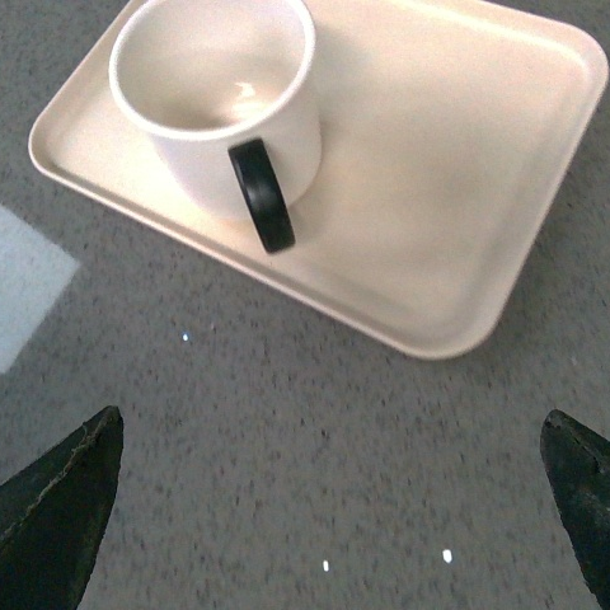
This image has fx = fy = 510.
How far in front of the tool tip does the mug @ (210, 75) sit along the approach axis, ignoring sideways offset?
roughly 8.8 in
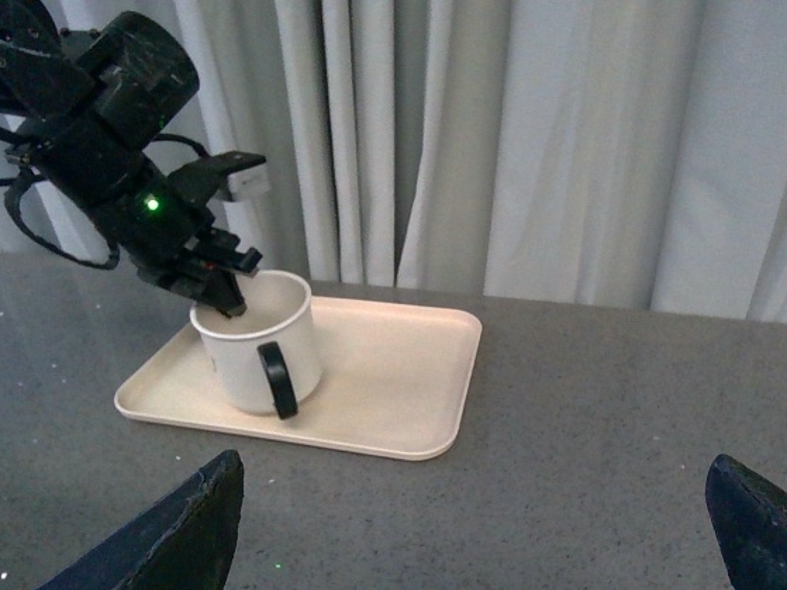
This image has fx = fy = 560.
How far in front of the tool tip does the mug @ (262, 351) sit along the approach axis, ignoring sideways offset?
roughly 11.4 in
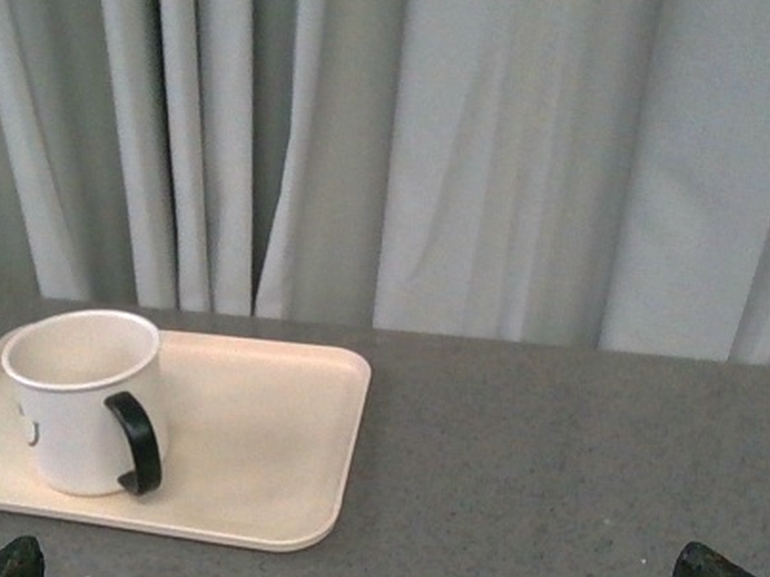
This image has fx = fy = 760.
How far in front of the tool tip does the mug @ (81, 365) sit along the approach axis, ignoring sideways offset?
roughly 14.5 in
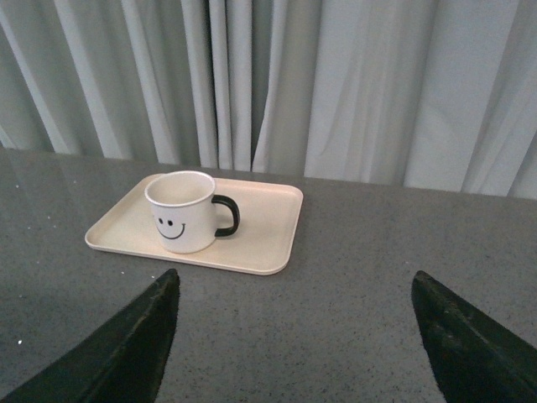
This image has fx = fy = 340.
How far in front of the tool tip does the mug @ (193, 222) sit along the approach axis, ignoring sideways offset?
roughly 11.8 in
